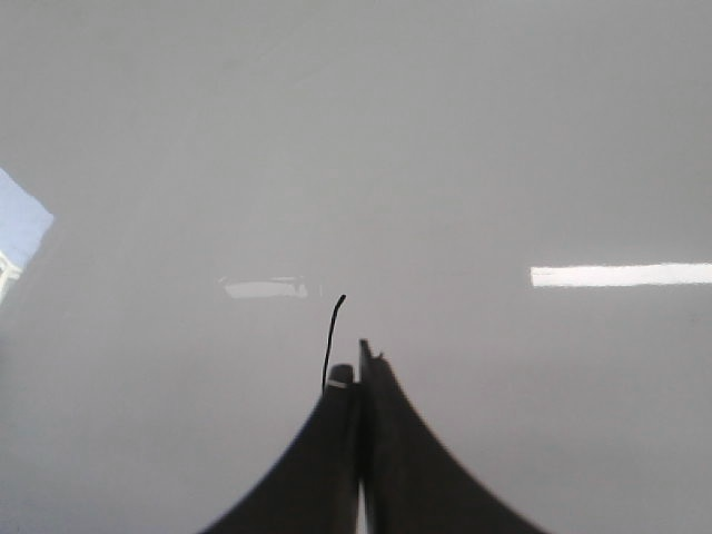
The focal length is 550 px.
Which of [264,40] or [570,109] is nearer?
[570,109]

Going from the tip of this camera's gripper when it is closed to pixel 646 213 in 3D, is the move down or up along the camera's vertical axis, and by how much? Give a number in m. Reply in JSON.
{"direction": "up", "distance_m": 0.059}

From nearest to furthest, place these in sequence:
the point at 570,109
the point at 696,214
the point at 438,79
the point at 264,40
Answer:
the point at 696,214, the point at 570,109, the point at 438,79, the point at 264,40

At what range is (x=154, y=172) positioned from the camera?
535mm

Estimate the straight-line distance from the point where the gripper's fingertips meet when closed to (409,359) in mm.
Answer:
304

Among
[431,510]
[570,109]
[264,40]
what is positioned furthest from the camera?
[264,40]

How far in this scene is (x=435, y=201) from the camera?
0.418 meters

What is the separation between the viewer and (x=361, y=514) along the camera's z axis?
90 millimetres

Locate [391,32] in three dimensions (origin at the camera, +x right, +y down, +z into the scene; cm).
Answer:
(3.2, -18.1, 45.2)

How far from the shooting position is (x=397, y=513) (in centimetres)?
6.5

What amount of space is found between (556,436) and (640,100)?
23.2 cm

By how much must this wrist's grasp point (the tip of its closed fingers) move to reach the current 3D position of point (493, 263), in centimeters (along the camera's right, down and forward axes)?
(9.9, -2.5, 28.0)

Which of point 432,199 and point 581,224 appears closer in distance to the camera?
point 581,224

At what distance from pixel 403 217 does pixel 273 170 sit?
12.9 cm

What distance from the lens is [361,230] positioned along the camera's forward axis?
1.445 feet

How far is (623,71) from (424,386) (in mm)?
261

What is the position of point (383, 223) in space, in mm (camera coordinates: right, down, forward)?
(24, -25, 433)

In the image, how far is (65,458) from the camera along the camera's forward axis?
534 mm

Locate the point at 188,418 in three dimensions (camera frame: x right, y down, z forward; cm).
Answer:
(-14.5, 14.5, 48.6)

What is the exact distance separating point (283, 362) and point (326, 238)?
10.9 centimetres

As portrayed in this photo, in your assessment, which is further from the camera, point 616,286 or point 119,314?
point 119,314

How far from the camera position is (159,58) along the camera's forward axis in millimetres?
549

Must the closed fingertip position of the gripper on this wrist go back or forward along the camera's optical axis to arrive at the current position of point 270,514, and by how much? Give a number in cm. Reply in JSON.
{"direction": "back", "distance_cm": 5.2}

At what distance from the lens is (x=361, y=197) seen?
0.443 m

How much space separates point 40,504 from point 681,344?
0.577 meters

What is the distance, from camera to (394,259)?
426mm

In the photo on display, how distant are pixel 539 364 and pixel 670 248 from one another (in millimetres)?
112
